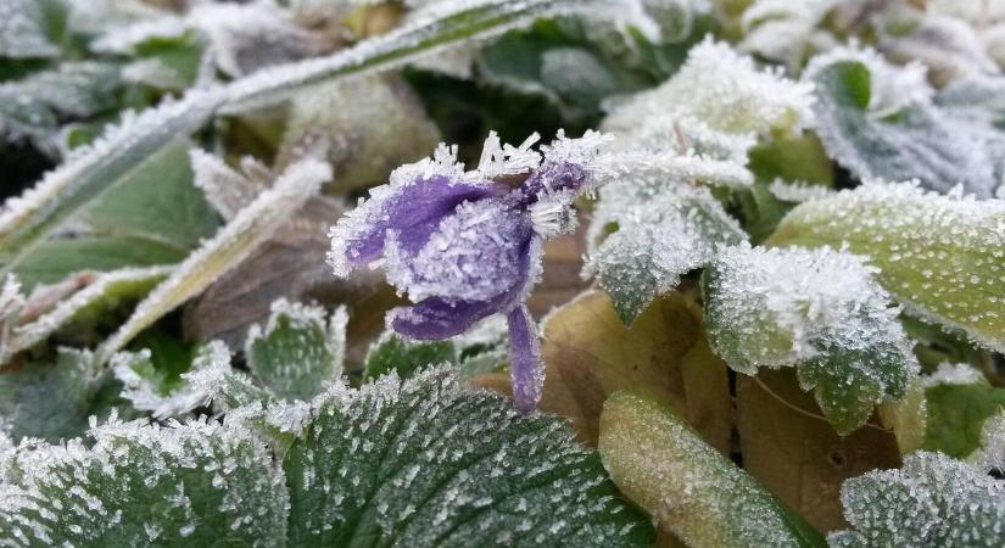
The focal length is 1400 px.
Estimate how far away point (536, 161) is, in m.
0.098
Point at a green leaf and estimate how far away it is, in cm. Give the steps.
Location: (224, 250)
Opposite edges: (95, 357), (327, 165)
Size in pixels = √((327 − 95)² + (357 − 165)²) = 301 px
Actual size ≈ 2.7 cm
Distance from the camera = focal length × actual size / size in pixels = 1400 × 2.7 / 301 = 12.6 cm
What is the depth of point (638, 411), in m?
0.102
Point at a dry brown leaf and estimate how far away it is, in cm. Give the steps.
Location: (630, 364)
Opposite edges: (474, 379), (727, 379)
Size in pixels = 727 − 474 = 253 px
Actual size ≈ 2.0 cm
Distance from the camera = focal length × actual size / size in pixels = 1400 × 2.0 / 253 = 11.1 cm
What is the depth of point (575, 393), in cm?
11.0
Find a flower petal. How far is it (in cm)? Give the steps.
Location: (400, 217)
Opposite edges: (328, 253), (500, 185)
Size in pixels = √((500 − 328)² + (253 − 185)²) = 185 px
Actual size ≈ 1.3 cm
Distance from the camera = focal length × actual size / size in pixels = 1400 × 1.3 / 185 = 9.8 cm
